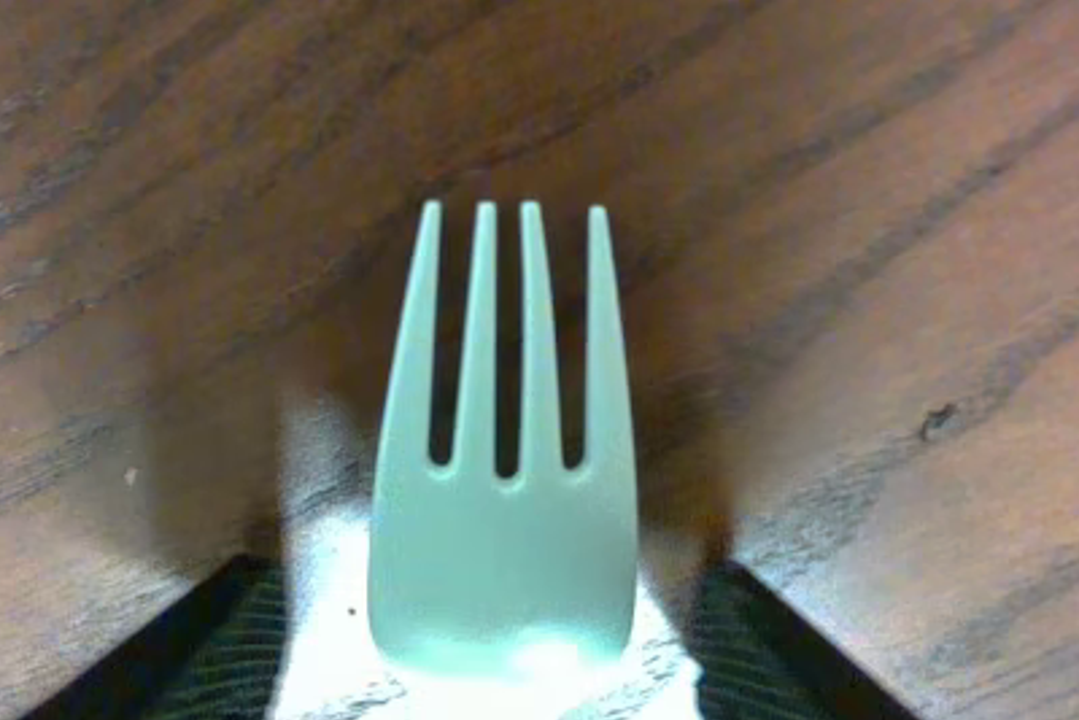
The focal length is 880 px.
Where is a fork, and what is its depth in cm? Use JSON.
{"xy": [500, 551], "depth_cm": 8.2}
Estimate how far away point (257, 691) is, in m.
0.099
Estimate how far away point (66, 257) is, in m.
0.087
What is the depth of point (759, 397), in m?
0.090
